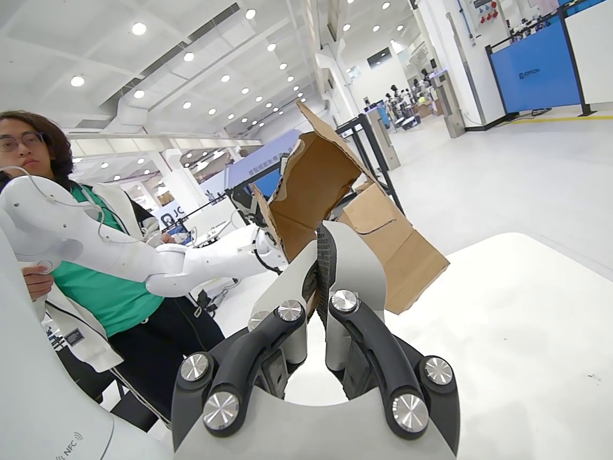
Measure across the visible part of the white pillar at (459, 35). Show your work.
Actual size ≈ 102.0 cm
Edges: (433, 45), (504, 20)
Size in pixels = √((504 − 433)² + (45 − 20)²) = 75 px
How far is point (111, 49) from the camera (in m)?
3.130
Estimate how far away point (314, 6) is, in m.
4.109
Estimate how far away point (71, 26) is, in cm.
253.9
